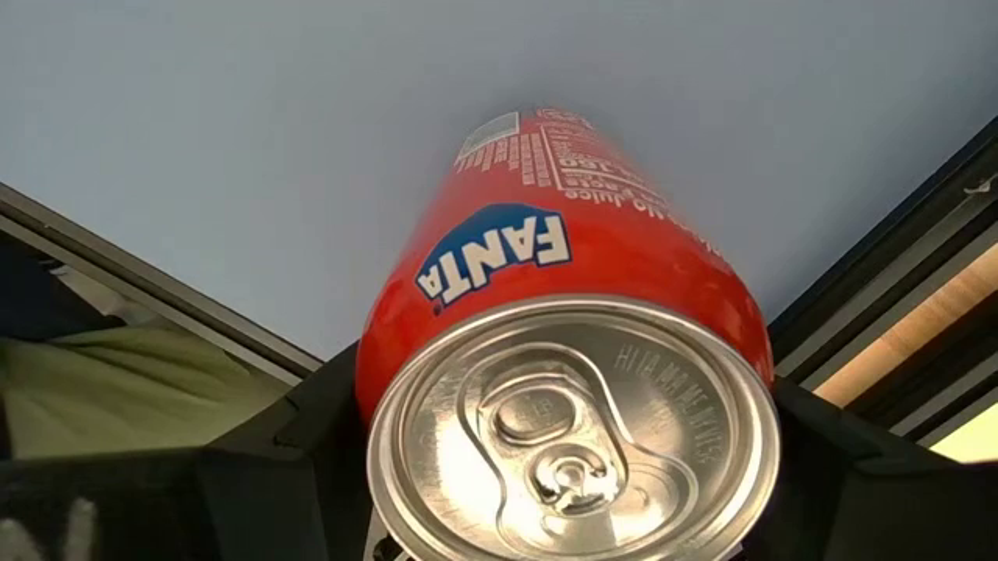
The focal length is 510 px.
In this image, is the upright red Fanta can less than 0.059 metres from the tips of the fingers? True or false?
True
